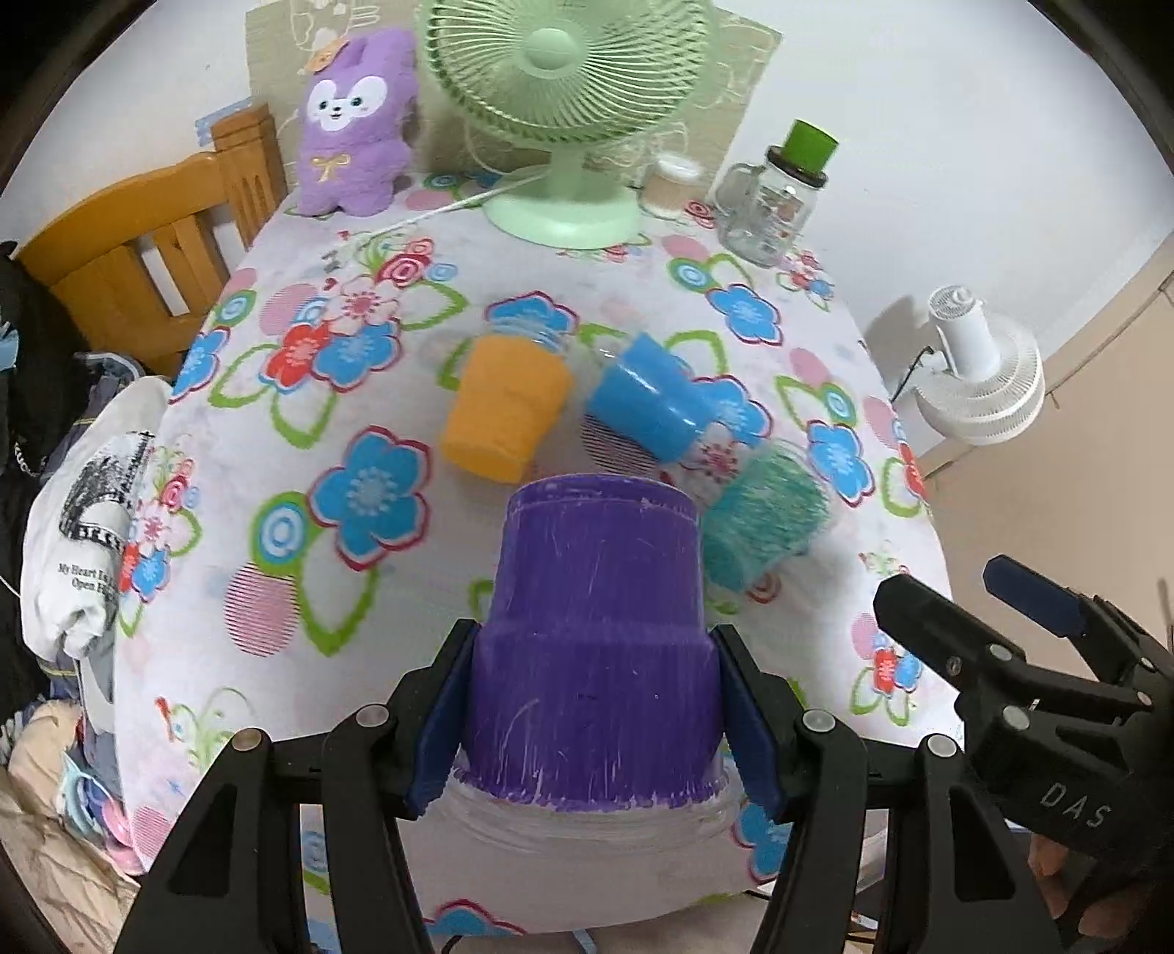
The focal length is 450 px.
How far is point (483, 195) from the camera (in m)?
0.373
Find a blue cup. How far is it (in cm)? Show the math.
Position in the image: (646, 395)
Edges: (609, 366), (695, 440)
Size in the image = √((695 - 609)² + (440 - 366)²) = 113 px
Physical size ≈ 7.0 cm
Distance = focal length × physical size / size in the image = 450 × 7.0 / 113 = 27.9 cm
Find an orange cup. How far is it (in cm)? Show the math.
Position in the image: (515, 385)
Edges: (476, 474), (533, 340)
Size in the image = √((533 - 476)² + (474 - 340)²) = 146 px
Physical size ≈ 8.6 cm
Distance = focal length × physical size / size in the image = 450 × 8.6 / 146 = 26.5 cm
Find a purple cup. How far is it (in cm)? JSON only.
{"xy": [596, 684], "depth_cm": 8.2}
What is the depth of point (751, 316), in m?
0.404
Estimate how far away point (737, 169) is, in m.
0.408
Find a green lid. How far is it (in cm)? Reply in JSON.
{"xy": [813, 157], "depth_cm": 31.2}
